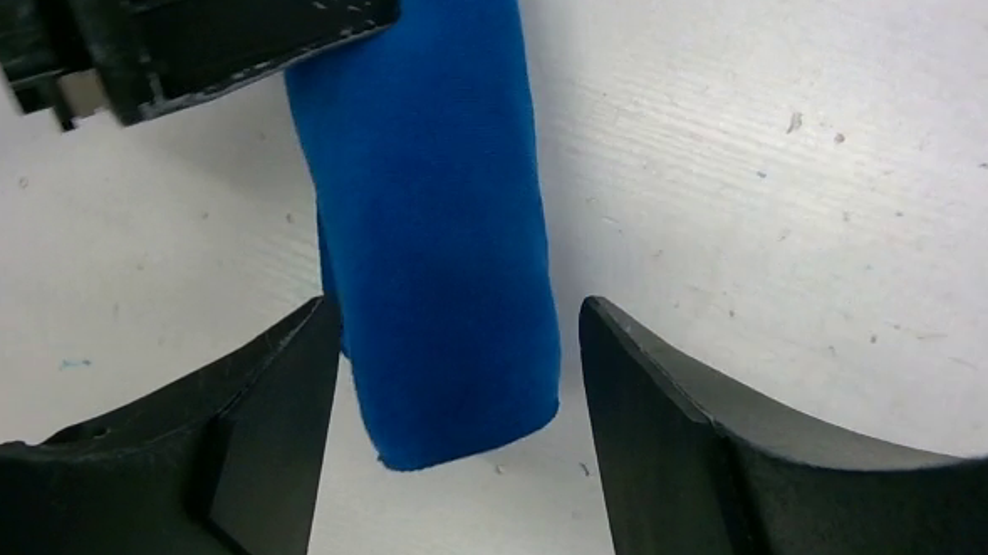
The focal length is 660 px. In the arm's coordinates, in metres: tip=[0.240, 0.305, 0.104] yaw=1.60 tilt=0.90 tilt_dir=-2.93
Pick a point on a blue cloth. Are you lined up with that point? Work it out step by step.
Blue cloth: pixel (411, 114)
Spot straight below the gripper: (491, 296)
Offset right in the image ≈ -0.022 m
Offset up in the image ≈ 0.052 m
Image right, in the arm's axes = (cos(yaw), sin(yaw)) = (cos(1.60), sin(1.60)) = (-0.029, 1.000)
Image up, in the arm's axes = (-sin(yaw), cos(yaw)) = (-1.000, -0.029)
Move = offset right × image right + offset up × image up = -0.022 × (-0.029, 1.000) + 0.052 × (-1.000, -0.029) = (-0.051, -0.024) m
Goal = tip + move = (0.240, 0.305) + (-0.051, -0.024) = (0.189, 0.281) m
Distance to move = √((-0.051)² + (-0.024)²) = 0.056 m
Lined up (within 0.02 m)? 0.056 ≥ 0.02, so no
